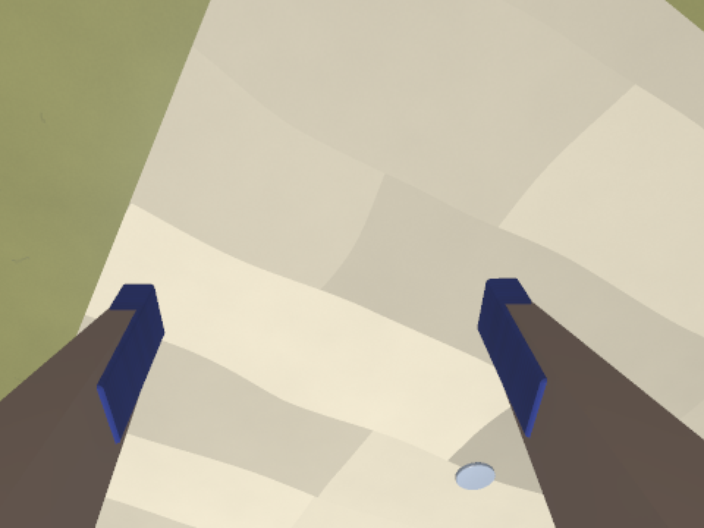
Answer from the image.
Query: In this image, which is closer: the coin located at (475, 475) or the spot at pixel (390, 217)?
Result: the spot at pixel (390, 217)
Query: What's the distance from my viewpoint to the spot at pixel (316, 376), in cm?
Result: 20.7 cm
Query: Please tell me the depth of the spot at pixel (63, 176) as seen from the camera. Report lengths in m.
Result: 0.155 m
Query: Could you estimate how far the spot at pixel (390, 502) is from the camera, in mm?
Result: 256 mm
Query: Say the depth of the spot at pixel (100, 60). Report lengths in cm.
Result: 13.9 cm
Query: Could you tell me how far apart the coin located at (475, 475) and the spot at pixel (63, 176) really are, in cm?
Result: 22.3 cm
